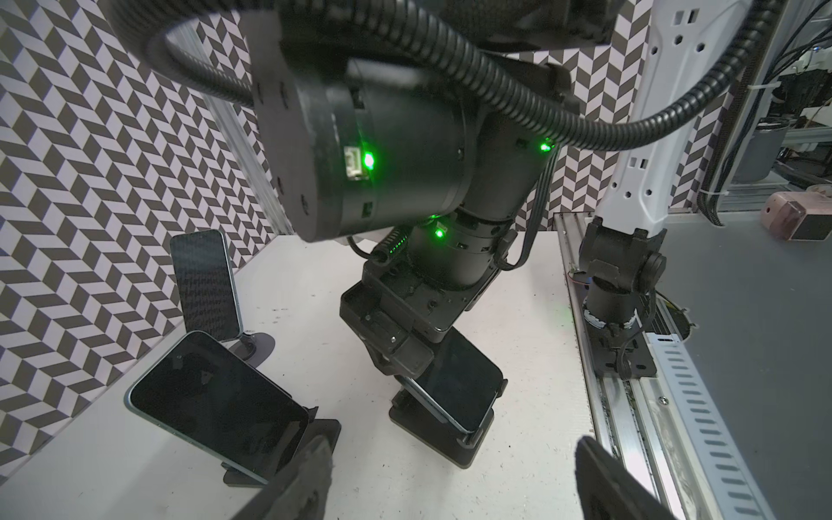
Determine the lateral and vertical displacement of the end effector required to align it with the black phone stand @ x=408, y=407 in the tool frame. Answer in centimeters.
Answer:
4.2 centimeters to the left, then 19.9 centimeters down
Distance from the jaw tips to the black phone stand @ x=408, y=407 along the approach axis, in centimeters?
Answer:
19.3 centimeters
